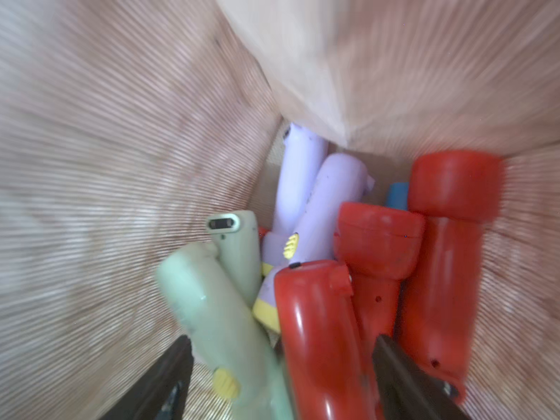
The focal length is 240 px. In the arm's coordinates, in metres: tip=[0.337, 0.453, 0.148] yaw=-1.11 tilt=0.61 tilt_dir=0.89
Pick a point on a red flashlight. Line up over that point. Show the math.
Red flashlight: pixel (318, 332)
Where the gripper would land: (291, 338)
Error right in the picture ≈ 0.012 m
Error up in the picture ≈ 0.003 m
Picture right, in the arm's axes = (cos(yaw), sin(yaw)) = (cos(-1.11), sin(-1.11)) = (0.445, -0.896)
Picture up, in the arm's axes = (-sin(yaw), cos(yaw)) = (0.896, 0.445)
Move = error right × picture right + error up × picture up = 0.012 × (0.445, -0.896) + 0.003 × (0.896, 0.445) = (0.008, -0.009) m
New position = tip + move = (0.337, 0.453) + (0.008, -0.009) = (0.345, 0.444) m
Length of the move = √(0.008² + (-0.009)²) = 0.012 m
Lined up before the move (within 0.02 m)? 0.012 < 0.02, so yes
